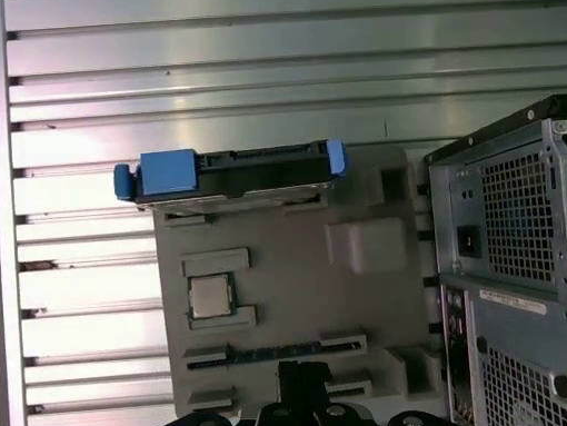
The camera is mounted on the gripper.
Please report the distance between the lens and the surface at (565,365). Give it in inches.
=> Around 8.7 inches
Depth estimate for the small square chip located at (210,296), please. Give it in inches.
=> Around 14.0 inches
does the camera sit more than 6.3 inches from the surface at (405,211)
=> Yep
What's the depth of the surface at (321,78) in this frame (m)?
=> Around 0.386 metres
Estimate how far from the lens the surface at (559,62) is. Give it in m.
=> Around 0.397 metres
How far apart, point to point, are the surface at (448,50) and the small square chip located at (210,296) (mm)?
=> Around 297 millimetres
